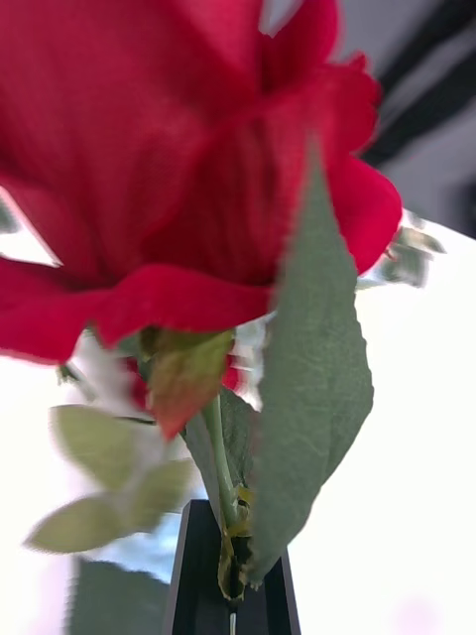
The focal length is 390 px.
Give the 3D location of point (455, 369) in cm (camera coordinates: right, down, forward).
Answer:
(28.0, 6.6, 49.2)

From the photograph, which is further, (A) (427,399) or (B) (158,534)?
(A) (427,399)

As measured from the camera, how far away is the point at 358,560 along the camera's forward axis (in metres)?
0.356

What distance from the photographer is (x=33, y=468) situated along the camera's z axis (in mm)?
241

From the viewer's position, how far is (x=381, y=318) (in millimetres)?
436

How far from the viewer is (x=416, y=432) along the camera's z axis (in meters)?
0.431

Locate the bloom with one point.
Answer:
(178, 179)

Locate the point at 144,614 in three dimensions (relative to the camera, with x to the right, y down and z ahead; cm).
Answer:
(-4.7, 15.4, 19.9)

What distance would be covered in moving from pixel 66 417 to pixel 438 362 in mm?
425

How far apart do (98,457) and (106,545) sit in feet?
0.191

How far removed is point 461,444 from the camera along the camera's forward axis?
1.538ft

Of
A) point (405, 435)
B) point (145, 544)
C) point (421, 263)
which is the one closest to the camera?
point (145, 544)

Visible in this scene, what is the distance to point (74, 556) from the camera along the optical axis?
0.799 feet

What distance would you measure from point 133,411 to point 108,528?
0.076 metres

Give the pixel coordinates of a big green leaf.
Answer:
[312,397]

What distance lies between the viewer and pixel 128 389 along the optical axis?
0.281 m

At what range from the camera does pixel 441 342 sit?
1.602 feet

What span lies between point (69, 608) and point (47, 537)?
0.136 ft

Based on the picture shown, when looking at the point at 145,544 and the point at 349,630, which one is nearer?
the point at 145,544
